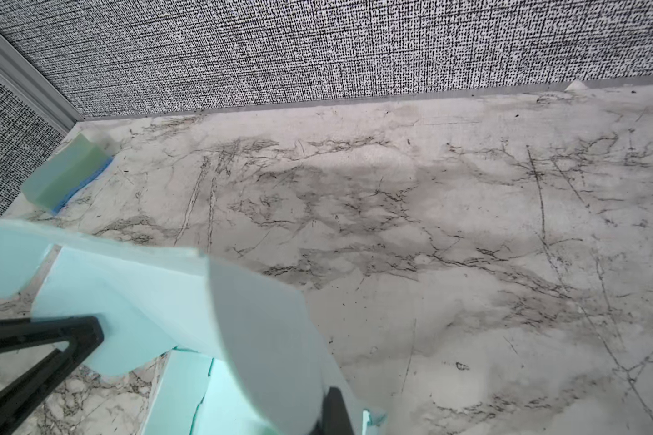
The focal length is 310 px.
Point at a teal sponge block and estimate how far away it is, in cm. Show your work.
Pixel: (63, 173)
Opposite edges: (50, 158), (79, 189)
Apparent size = √((79 − 50)² + (189 − 158)²) = 42 px
Actual size ≈ 6.2 cm
Distance from the camera = focal length × actual size / apparent size = 310 × 6.2 / 42 = 45.8 cm
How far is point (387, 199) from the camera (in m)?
0.310
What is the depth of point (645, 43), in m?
0.311
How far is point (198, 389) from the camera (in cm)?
22.4
